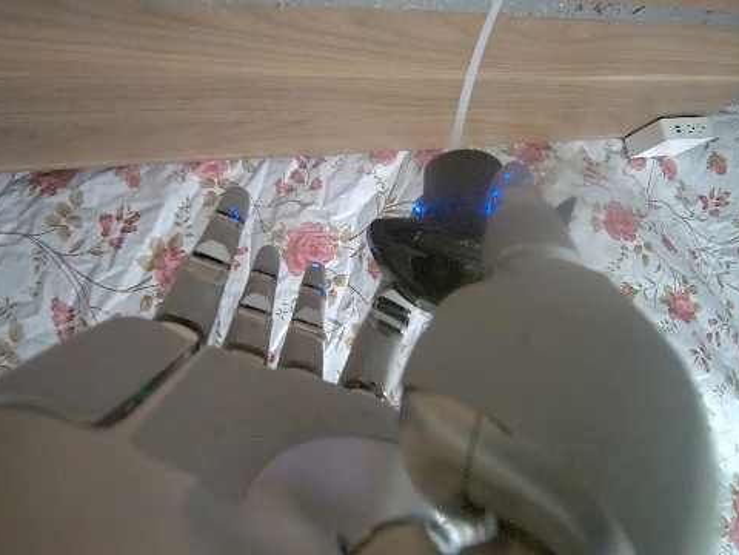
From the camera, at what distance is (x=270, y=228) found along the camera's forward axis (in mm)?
519

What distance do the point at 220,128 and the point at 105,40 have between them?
15.4 centimetres

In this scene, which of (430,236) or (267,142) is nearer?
(430,236)

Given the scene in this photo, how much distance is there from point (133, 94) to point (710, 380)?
3.154 ft

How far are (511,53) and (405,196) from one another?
0.23m

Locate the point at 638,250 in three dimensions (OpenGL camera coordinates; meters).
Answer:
(0.491, 0.044, -0.678)

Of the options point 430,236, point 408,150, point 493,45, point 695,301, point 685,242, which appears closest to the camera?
point 430,236

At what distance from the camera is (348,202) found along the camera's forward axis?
0.57 metres

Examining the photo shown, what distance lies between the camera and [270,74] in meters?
0.37

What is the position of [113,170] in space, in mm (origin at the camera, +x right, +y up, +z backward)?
(-366, 140, -467)

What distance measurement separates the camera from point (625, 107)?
0.65m

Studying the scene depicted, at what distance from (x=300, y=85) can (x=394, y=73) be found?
112mm

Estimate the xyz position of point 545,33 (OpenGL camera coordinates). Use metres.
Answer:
(0.199, 0.257, -0.420)

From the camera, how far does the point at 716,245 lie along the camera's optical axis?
80.4 cm

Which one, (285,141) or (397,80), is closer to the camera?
(397,80)

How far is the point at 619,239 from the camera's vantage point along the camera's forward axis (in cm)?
67.3

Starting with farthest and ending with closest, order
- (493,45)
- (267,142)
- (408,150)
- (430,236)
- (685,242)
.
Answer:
(685,242) → (408,150) → (267,142) → (493,45) → (430,236)

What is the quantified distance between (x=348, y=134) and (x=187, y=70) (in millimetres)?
239

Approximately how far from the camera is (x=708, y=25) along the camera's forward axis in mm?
483

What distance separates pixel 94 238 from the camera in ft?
1.47

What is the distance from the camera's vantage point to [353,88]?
16.86 inches

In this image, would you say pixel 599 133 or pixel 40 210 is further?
pixel 599 133

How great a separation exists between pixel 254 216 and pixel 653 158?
0.86m
